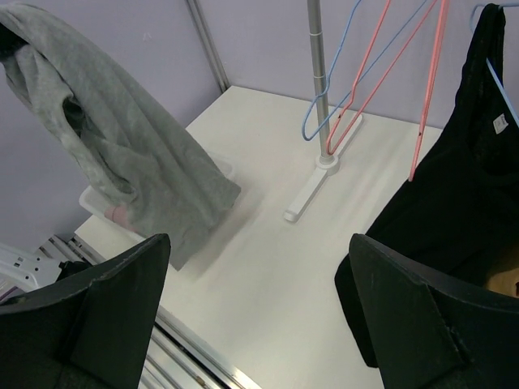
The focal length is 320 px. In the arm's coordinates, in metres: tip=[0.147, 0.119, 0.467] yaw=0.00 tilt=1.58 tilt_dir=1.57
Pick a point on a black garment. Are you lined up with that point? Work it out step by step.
Black garment: at (451, 219)
Spot straight below the gripper: below the picture
Offset right in the picture ≈ 0.205 m
Offset up in the picture ≈ 0.185 m
Picture right, in the arm's axes = (cos(yaw), sin(yaw)) = (cos(0.00), sin(0.00)) = (1.000, 0.000)
Picture up, in the arm's axes = (-sin(yaw), cos(yaw)) = (0.000, 1.000)
Move = offset right × picture right + offset up × picture up = 0.205 × (1.000, 0.000) + 0.185 × (0.000, 1.000) = (0.205, 0.185) m
Target = tip + move = (0.147, 0.119) + (0.205, 0.185) = (0.352, 0.304) m
Distance to move = √(0.205² + 0.185²) = 0.276 m
Lined up (within 0.02 m)? 0.276 ≥ 0.02, so no
